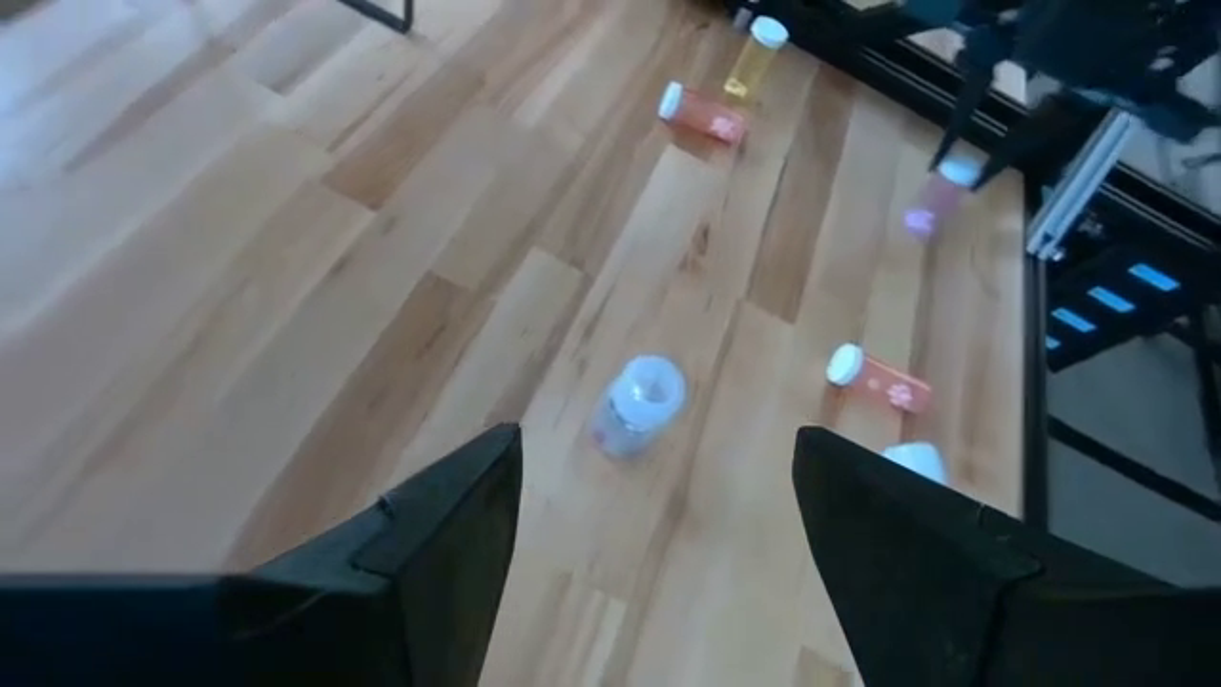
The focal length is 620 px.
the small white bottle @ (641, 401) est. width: 32 mm.
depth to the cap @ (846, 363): 396 mm.
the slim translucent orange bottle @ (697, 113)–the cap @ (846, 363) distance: 221 mm.
